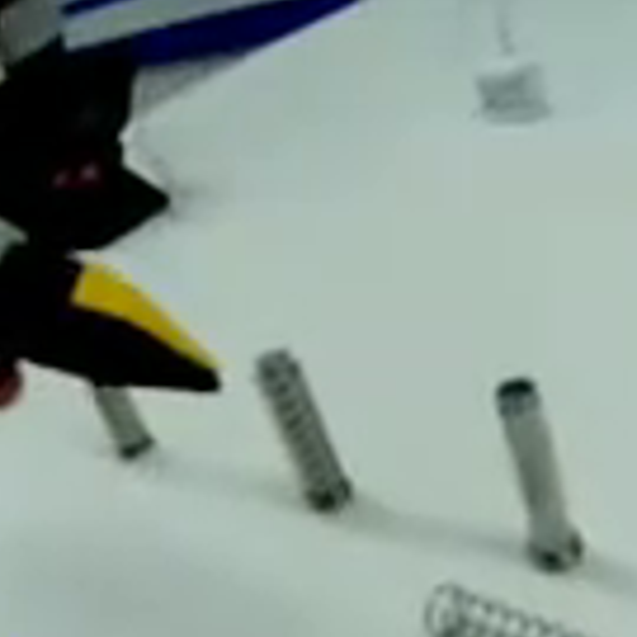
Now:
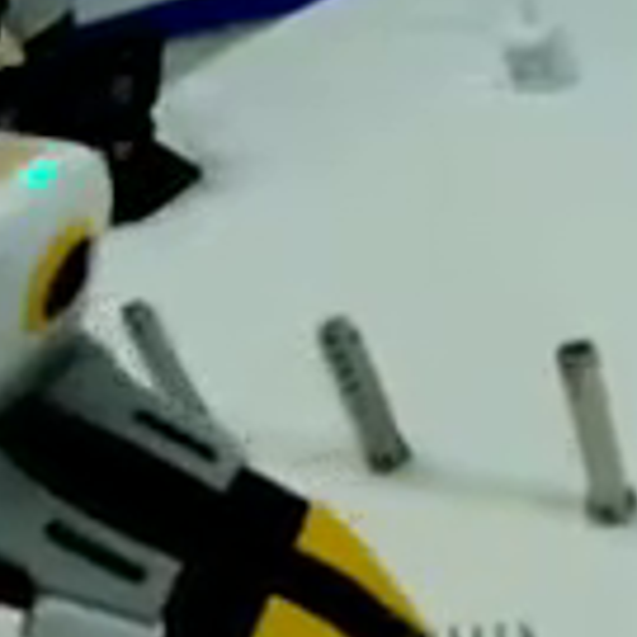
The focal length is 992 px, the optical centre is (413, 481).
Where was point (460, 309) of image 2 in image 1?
[414, 344]
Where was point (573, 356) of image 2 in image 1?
[513, 395]
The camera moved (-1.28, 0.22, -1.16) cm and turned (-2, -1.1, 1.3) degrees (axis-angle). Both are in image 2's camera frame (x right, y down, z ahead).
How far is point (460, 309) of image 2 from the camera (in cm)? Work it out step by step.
Match in image 1: (414, 344)
Lens distortion: small
Without the rotation = (414, 344) rotated by (2, 1.1, -1.3) degrees = (430, 308)
Shift in x = 430 − 460 = -30 px
Pixels from centre = 430 − 413 = 17 px
Depth = (focal length × move right − pixels from centre × move ahead) ÷ shift = (992 × (-1.28) − 17 × (-1.16)) ÷ (-30) = (-1269.76 − (-19.72)) ÷ (-30) = -1250.04 ÷ (-30) = 41.7 cm
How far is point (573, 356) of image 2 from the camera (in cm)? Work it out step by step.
Match in image 1: (513, 395)
Lens distortion: small
Without the rotation = (513, 395) rotated by (2, 1.1, -1.3) degrees = (530, 357)
Shift in x = 530 − 573 = -43 px
Pixels from centre = 530 − 413 = 117 px
Depth = (focal length × move right − pixels from centre × move ahead) ÷ shift = (992 × (-1.28) − 117 × (-1.16)) ÷ (-43) = (-1269.76 − (-135.72)) ÷ (-43) = -1134.04 ÷ (-43) = 26.4 cm
